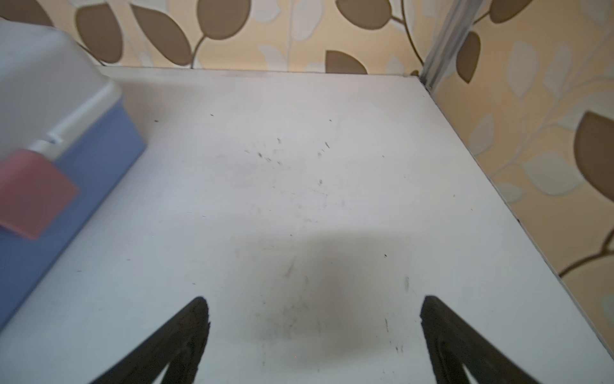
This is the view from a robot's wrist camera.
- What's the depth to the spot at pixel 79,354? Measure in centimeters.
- 16.2 centimeters
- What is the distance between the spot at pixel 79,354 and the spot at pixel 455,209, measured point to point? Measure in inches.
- 15.3 inches
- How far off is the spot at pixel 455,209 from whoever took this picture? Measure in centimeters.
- 27.8 centimeters
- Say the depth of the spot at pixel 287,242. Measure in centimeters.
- 22.9 centimeters
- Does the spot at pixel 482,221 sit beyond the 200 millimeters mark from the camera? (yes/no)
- yes
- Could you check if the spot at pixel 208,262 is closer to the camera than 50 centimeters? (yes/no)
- yes
